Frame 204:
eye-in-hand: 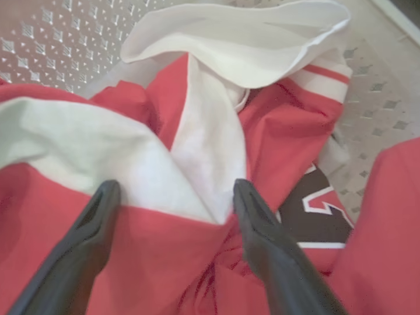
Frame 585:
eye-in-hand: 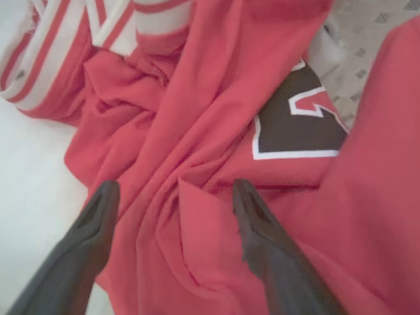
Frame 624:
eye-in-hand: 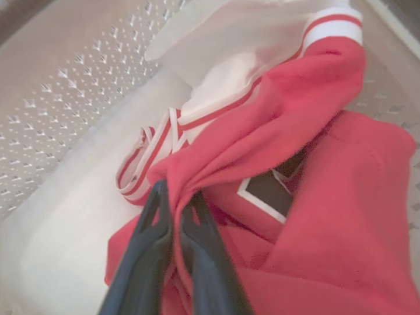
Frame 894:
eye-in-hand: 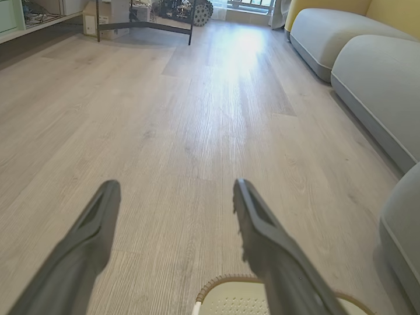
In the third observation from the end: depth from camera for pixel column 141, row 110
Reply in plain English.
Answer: 0.128 meters or so.
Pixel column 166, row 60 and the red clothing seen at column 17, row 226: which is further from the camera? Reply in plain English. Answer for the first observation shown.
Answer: That's pixel column 166, row 60.
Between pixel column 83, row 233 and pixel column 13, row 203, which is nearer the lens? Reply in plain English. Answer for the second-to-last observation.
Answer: The nearer one is pixel column 13, row 203.
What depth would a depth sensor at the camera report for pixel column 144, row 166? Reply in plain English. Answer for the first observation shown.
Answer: I'd say 0.106 meters.
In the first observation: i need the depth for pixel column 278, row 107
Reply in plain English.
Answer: About 0.161 meters.
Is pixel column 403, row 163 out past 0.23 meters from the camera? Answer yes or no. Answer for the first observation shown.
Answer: no
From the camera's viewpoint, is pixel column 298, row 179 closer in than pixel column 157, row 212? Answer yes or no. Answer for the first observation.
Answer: no
